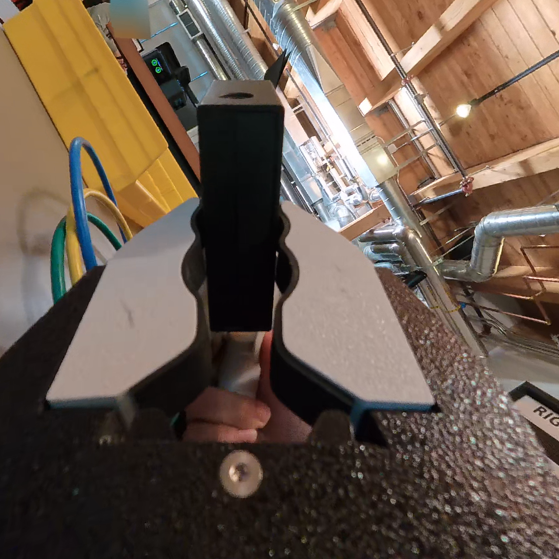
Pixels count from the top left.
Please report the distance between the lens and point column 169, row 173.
0.56 m
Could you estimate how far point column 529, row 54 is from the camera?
2.57 m
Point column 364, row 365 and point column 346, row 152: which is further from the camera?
point column 346, row 152
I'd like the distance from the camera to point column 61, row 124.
0.36 m
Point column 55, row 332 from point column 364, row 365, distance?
0.06 m
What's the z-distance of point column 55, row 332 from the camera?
0.07 m
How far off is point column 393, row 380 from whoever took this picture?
0.07 m
